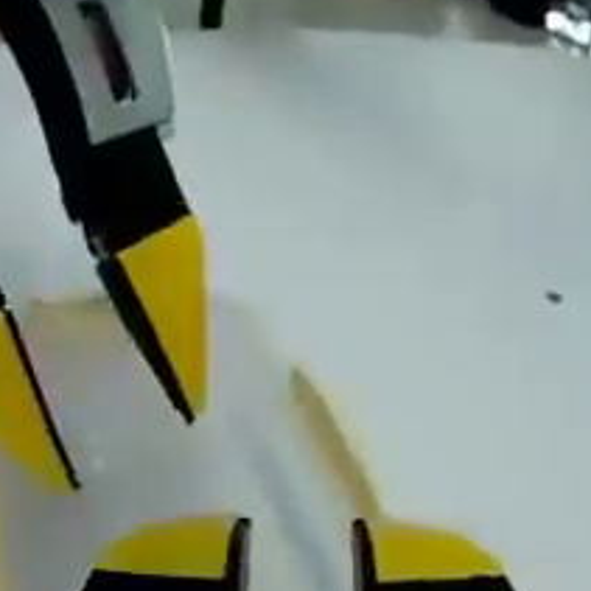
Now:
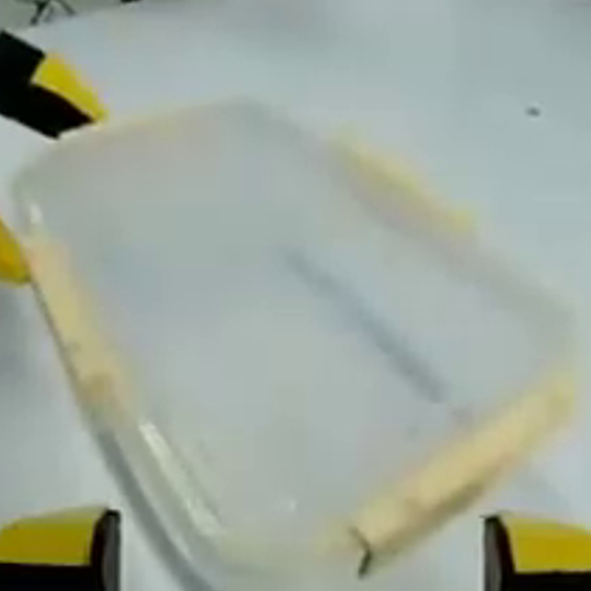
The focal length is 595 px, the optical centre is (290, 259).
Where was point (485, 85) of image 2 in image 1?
[522, 242]
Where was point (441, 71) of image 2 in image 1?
[480, 211]
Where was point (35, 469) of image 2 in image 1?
out of view
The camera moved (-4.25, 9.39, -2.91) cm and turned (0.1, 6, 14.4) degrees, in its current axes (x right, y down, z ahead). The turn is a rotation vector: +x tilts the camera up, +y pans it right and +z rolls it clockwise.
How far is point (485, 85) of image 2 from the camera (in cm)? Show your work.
In image 1: (522, 242)
Lens distortion: too large to triangulate
Depth by eye ≈ 44.8 cm
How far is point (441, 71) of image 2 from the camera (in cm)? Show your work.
In image 1: (480, 211)
Lens distortion: too large to triangulate
Depth by eye ≈ 46.9 cm
